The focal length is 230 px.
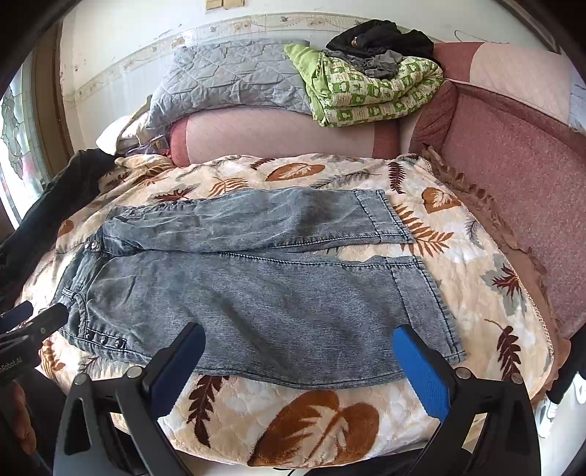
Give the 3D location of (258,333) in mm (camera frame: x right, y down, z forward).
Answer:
(-41, 80, 229)

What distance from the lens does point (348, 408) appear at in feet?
0.578

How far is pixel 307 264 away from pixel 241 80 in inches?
24.04

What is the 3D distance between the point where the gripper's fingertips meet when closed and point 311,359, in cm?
10.5

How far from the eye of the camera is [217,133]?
2.019 feet

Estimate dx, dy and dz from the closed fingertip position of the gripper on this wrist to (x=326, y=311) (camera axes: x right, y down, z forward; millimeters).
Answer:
(32, 24, 121)

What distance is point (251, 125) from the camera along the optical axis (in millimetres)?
608

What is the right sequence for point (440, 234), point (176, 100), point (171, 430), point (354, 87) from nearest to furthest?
point (171, 430)
point (440, 234)
point (354, 87)
point (176, 100)

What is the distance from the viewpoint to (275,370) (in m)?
0.194

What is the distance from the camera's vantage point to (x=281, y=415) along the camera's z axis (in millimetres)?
174

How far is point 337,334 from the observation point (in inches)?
8.83

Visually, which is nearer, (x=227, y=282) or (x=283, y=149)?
(x=227, y=282)

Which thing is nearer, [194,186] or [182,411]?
[182,411]

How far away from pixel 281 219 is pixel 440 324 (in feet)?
0.880

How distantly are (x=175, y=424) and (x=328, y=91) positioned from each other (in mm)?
716

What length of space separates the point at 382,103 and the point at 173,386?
0.739 metres

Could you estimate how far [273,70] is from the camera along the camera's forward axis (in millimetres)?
502

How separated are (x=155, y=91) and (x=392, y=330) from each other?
0.954m

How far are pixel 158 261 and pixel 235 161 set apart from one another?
1.386 feet

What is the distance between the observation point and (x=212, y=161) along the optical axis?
63.6 centimetres

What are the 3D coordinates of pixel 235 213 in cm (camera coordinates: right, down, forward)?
(-10.4, -7.5, 36.8)

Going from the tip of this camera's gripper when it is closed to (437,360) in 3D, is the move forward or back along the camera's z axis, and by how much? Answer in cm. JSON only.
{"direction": "back", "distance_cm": 5.7}

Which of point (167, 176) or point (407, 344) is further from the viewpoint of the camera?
point (167, 176)

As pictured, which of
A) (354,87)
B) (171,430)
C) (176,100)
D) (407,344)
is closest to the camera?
(407,344)

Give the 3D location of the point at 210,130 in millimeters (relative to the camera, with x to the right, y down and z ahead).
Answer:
(-282, -417, 611)

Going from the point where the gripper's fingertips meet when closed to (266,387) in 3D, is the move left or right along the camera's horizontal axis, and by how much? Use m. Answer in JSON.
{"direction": "left", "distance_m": 0.031}

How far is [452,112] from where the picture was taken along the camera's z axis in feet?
1.660
